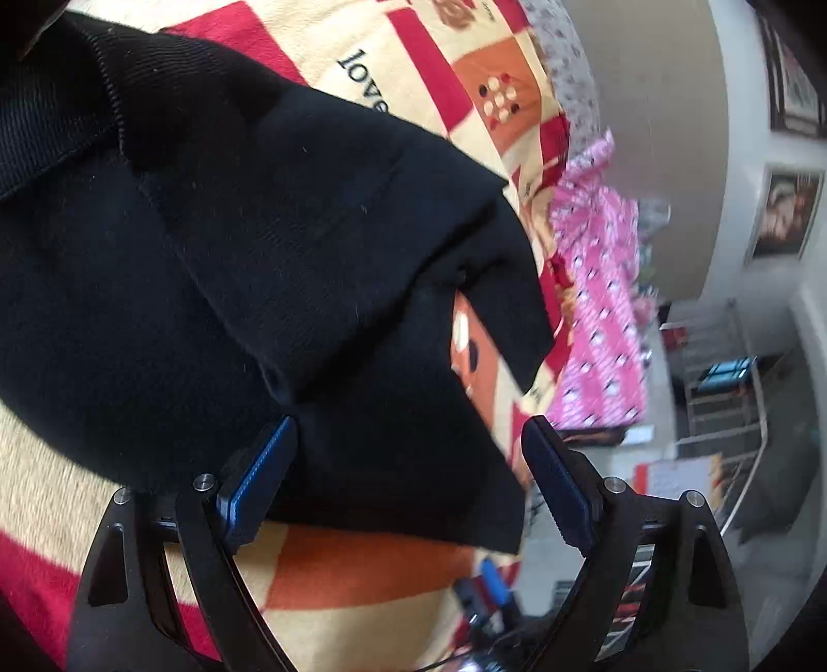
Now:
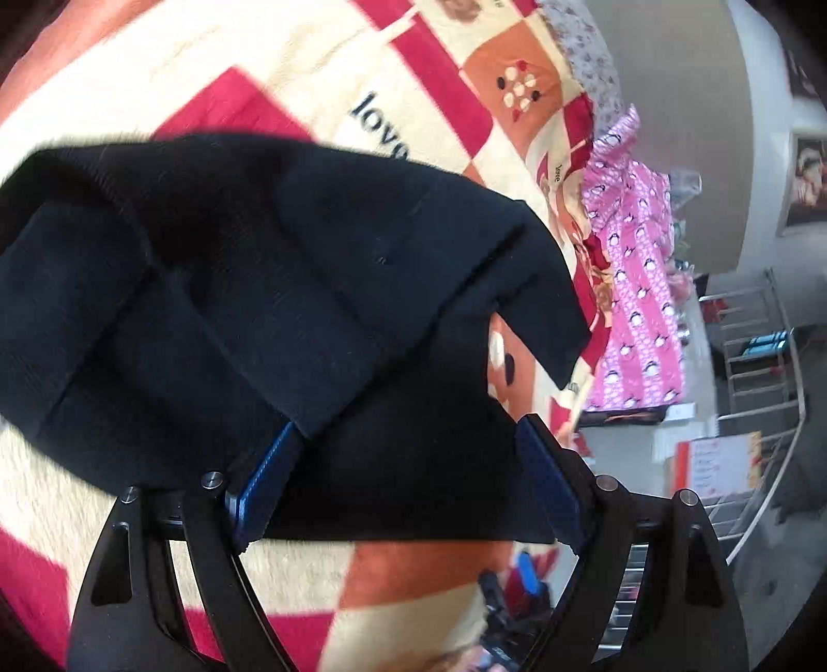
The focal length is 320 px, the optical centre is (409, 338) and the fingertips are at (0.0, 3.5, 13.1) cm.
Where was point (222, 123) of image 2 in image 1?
[219, 40]
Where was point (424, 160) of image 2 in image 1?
[404, 118]
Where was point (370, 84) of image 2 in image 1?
[361, 43]
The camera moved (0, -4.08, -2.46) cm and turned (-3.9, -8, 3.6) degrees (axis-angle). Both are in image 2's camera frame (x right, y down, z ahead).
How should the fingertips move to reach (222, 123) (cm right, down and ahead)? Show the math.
In image 1: (219, 40)
Lens distortion: too large to triangulate
Estimated depth ≈ 11.2 cm
Right of the camera ≈ -9.4 cm
Down from the camera ≈ -10.8 cm
From the fingertips = (right, down, depth) − fingertips = (-9.4, -10.8, 11.2) − (0.0, 3.5, 13.1) = (-9.4, -14.3, -1.9) cm
Is that point where the fingertips would close? no
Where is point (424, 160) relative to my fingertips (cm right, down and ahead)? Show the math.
In image 1: (404, 118)
Lens distortion: too large to triangulate
Estimated depth ≈ 20.6 cm
Right of the camera ≈ 1.1 cm
Down from the camera ≈ -12.9 cm
From the fingertips = (right, down, depth) − fingertips = (1.1, -12.9, 20.6) − (0.0, 3.5, 13.1) = (1.1, -16.4, 7.5) cm
Is that point where the fingertips would close? no
